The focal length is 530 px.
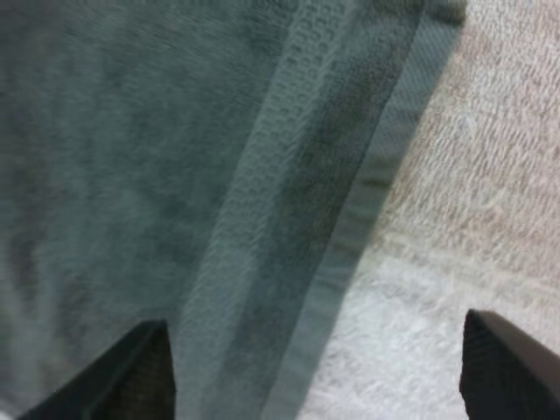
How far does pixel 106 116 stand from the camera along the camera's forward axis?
0.878 feet

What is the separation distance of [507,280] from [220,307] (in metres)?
0.140

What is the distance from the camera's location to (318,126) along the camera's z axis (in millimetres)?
251

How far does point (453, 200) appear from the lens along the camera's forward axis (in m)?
0.247

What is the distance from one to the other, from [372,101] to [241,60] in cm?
6.5

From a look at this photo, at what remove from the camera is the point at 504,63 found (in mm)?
235

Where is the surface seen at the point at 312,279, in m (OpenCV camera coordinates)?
(0.013, 0.030, 0.263)

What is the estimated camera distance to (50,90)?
0.270 metres

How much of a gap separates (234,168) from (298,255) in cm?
5.3

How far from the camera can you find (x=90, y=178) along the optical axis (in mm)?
274

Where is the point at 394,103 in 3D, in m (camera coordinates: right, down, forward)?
(0.049, -0.053, 0.245)

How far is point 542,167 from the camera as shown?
239mm

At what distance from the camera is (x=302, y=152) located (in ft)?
0.835

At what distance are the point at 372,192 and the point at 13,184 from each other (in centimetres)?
18.6

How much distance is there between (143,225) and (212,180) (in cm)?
4.4

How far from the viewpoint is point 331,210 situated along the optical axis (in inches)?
10.09

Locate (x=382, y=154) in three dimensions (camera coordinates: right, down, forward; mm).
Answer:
(45, -30, 249)

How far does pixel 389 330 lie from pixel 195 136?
0.441 ft
